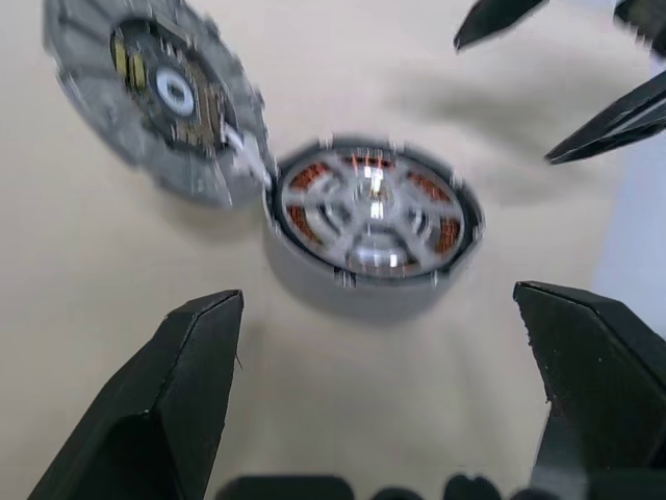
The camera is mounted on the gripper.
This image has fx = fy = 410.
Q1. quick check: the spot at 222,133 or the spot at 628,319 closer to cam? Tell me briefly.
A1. That would be the spot at 628,319.

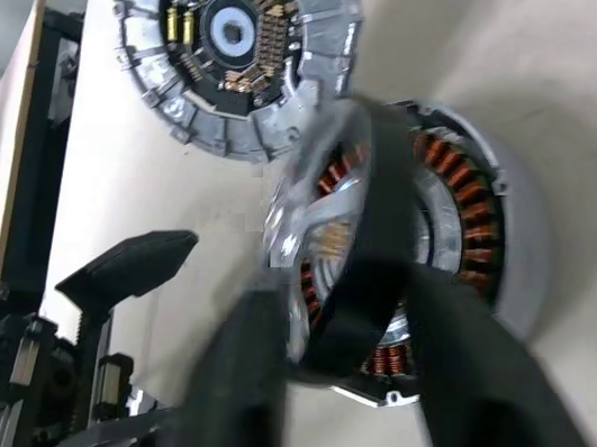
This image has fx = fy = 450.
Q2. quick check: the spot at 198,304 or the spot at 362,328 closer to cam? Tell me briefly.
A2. That would be the spot at 362,328.

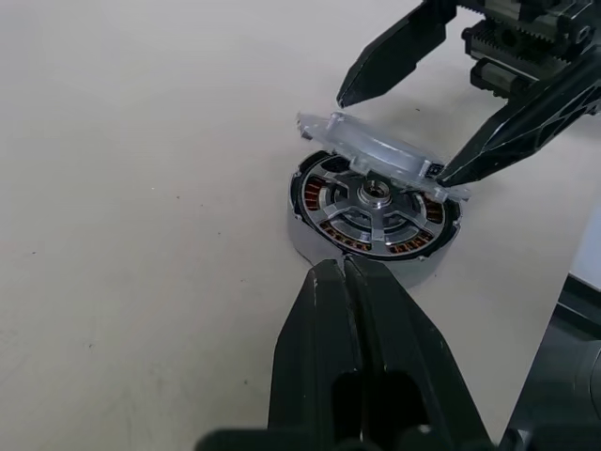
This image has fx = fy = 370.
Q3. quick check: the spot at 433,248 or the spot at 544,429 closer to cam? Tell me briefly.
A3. That would be the spot at 544,429.

